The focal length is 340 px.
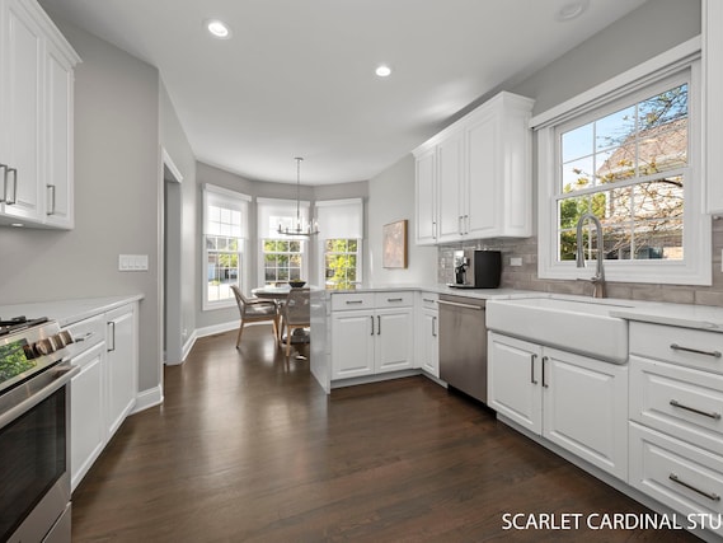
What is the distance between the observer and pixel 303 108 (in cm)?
366

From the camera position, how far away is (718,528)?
4.19ft

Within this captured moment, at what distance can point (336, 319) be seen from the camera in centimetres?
312

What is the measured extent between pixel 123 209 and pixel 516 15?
10.2ft

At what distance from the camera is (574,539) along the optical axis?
4.61ft

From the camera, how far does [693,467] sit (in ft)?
4.45

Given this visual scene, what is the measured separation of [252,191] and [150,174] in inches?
149

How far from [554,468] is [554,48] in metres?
2.90

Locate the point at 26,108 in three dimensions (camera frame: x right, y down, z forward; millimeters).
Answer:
(-1733, -841, 1835)

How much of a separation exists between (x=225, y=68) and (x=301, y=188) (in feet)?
13.2

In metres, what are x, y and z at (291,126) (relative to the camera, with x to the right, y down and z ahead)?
(-0.82, -1.72, 4.11)

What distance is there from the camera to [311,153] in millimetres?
5058

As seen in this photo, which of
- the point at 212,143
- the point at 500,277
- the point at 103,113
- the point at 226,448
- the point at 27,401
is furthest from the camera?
the point at 212,143

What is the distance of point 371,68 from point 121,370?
2.96m

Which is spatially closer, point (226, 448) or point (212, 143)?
point (226, 448)

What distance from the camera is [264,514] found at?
5.18 ft

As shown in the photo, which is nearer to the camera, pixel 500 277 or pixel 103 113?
pixel 103 113

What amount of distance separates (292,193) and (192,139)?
2.48 meters

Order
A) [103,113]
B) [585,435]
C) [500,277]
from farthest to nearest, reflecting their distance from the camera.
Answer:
[500,277] > [103,113] > [585,435]

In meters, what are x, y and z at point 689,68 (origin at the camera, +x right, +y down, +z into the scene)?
(1.86, -1.15, 1.90)

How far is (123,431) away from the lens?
7.90ft

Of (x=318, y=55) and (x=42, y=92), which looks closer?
(x=42, y=92)

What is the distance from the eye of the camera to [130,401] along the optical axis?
253 centimetres
